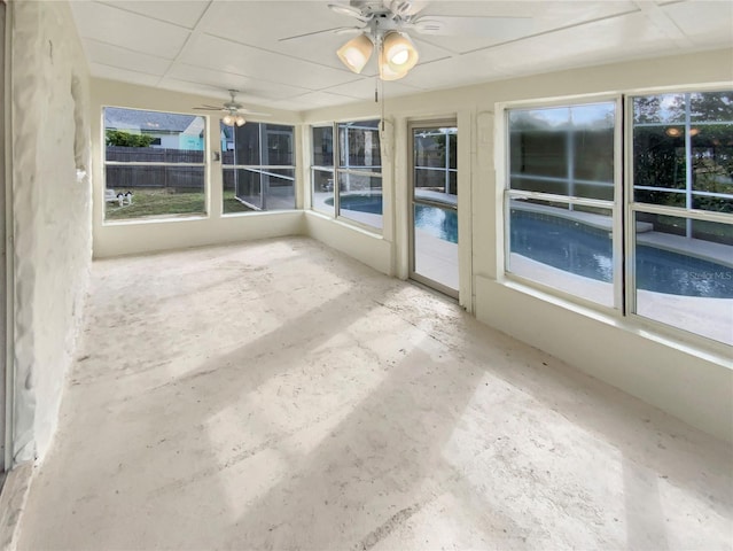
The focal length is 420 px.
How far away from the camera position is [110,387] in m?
2.80

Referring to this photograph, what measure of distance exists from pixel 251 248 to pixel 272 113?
94.9 inches

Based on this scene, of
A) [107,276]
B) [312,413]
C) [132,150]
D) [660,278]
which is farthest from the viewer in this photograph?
[132,150]

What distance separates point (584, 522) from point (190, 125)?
7347 mm

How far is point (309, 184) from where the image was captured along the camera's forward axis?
801 cm

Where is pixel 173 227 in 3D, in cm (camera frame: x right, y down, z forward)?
(-313, -77, 684)

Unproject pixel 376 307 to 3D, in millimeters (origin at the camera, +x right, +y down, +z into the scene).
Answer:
(109, 335, 4477)

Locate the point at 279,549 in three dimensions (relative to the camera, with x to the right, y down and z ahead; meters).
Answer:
(-0.34, 1.07, 1.64)

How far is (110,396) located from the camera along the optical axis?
269 cm

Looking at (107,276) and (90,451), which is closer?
(90,451)

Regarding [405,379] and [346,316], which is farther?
[346,316]

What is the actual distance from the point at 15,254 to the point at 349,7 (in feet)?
5.99

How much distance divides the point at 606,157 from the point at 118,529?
12.2 ft

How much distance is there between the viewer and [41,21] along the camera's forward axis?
1.99m

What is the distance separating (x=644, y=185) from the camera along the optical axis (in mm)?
2927

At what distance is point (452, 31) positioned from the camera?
214cm

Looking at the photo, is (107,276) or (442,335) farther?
(107,276)

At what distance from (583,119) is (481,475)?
281 centimetres

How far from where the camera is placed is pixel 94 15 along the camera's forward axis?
288cm

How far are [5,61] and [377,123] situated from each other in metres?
4.60

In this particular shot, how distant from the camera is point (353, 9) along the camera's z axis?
1.97 meters

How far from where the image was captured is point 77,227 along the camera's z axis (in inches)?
142

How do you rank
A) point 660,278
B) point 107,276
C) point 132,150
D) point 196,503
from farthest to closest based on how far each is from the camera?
point 132,150 > point 107,276 > point 660,278 > point 196,503
